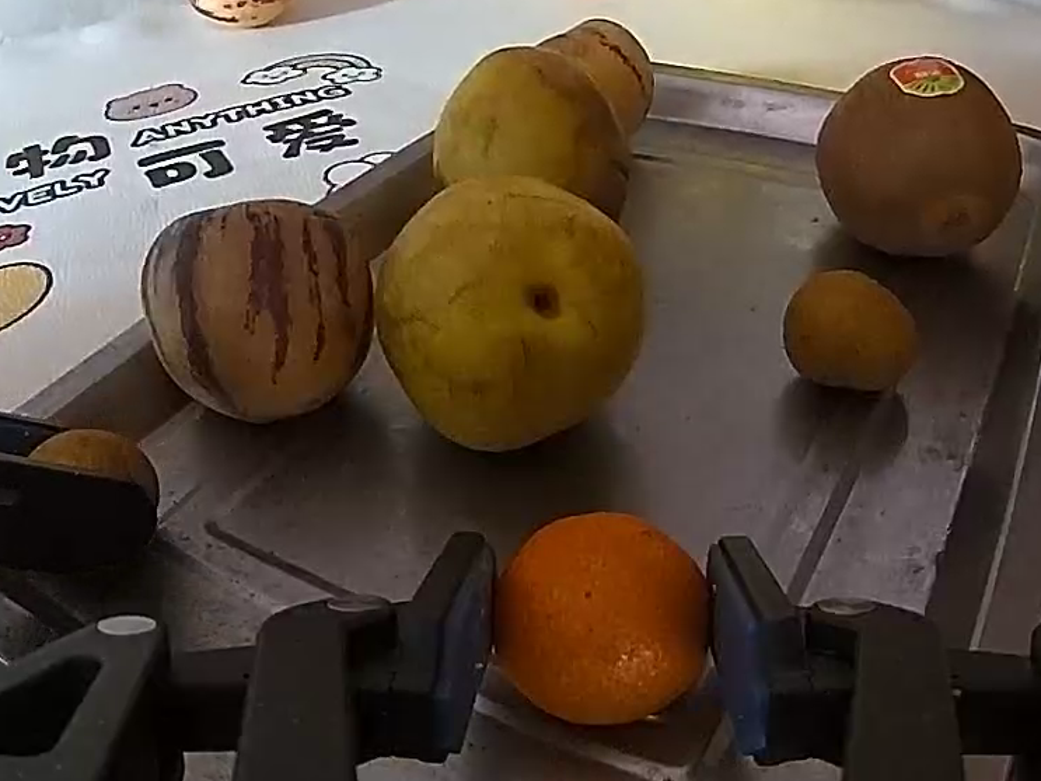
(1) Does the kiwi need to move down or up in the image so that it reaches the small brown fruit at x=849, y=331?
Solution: down
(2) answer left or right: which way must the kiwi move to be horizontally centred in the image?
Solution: left
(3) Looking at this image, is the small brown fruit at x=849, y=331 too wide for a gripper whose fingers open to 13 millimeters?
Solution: yes
